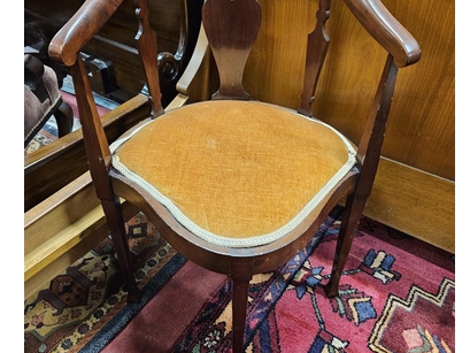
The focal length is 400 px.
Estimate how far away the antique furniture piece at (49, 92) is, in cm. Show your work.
Edge pixels: (26, 47), (26, 150)
Physical span ≈ 28.5 cm
Span in the image = 150 - 47 = 103 px
Depth = focal length × physical span / span in the image = 400 × 28.5 / 103 = 110.7 cm
